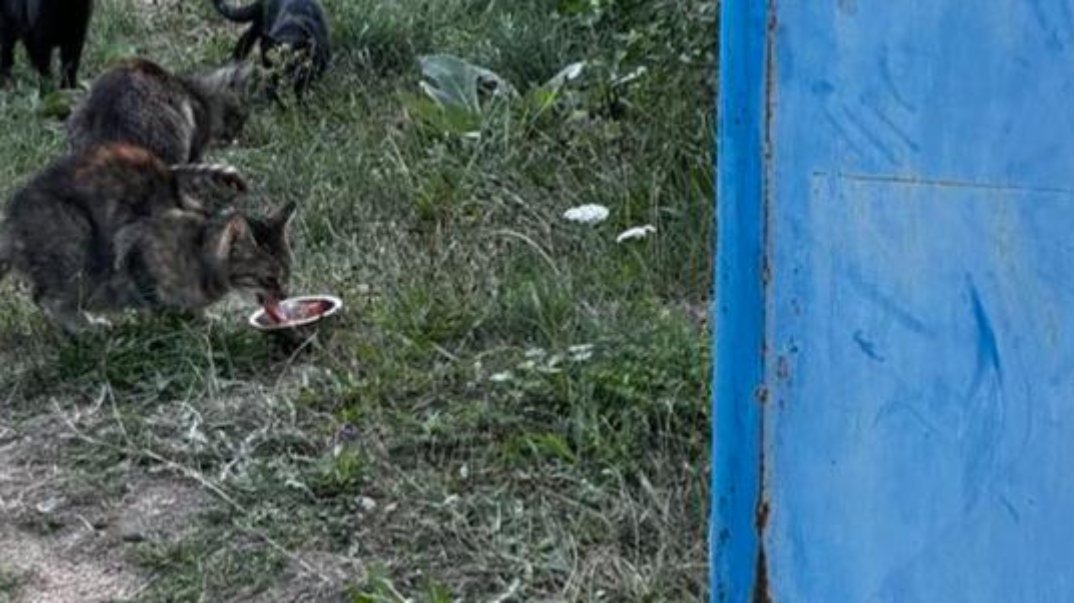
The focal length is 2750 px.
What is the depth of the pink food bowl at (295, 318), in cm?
526.2
